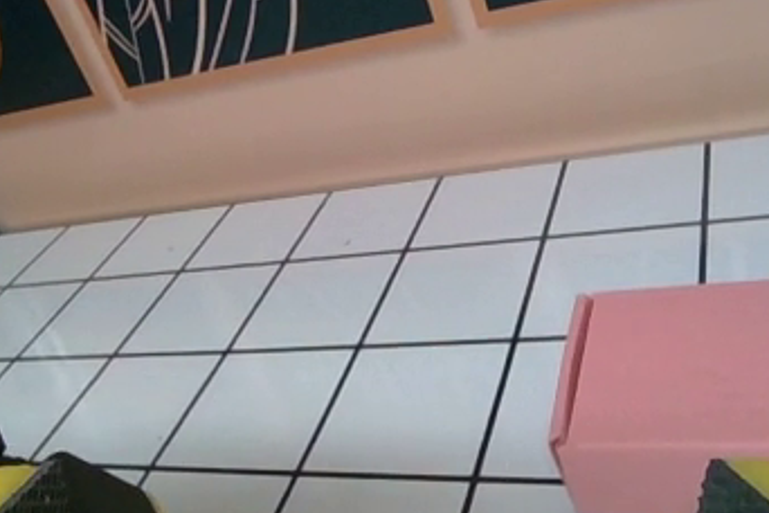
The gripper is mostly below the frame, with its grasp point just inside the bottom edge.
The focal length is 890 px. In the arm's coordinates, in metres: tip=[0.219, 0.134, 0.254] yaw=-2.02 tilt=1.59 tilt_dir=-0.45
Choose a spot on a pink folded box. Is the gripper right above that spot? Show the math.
Pink folded box: pixel (767, 388)
Going straight down, the gripper lands: below the picture
Offset right in the picture ≈ 0.098 m
Offset up in the picture ≈ 0.219 m
Picture right, in the arm's axes = (cos(yaw), sin(yaw)) = (cos(-2.02), sin(-2.02)) = (-0.434, -0.901)
Picture up, in the arm's axes = (-sin(yaw), cos(yaw)) = (0.901, -0.434)
Move = offset right * picture right + offset up * picture up = 0.098 * (-0.434, -0.901) + 0.219 * (0.901, -0.434) = (0.155, -0.183) m
New position = tip + move = (0.219, 0.134) + (0.155, -0.183) = (0.374, -0.049) m
Distance to move = sqrt(0.155^2 + (-0.183)^2) = 0.240 m
Lined up (within 0.02 m)? 0.240 >= 0.02, so no
